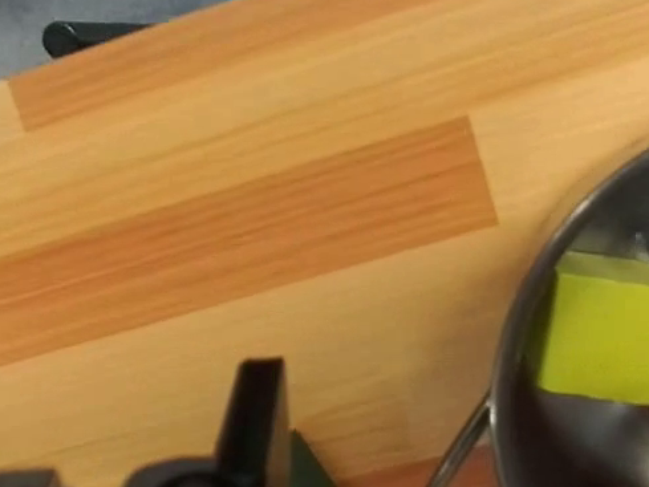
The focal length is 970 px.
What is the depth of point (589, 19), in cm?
25.2
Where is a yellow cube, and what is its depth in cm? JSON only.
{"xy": [599, 345], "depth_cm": 24.2}
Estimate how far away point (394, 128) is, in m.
0.265
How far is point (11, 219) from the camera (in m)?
0.282
